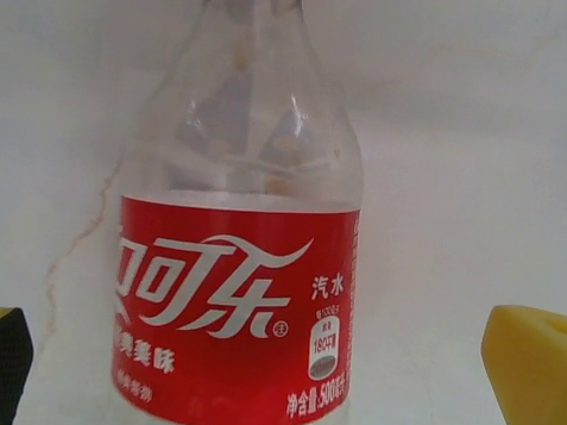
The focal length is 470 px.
left/right shift for the red-labelled bottle at pixel (x=235, y=325): Left: 0.4 cm
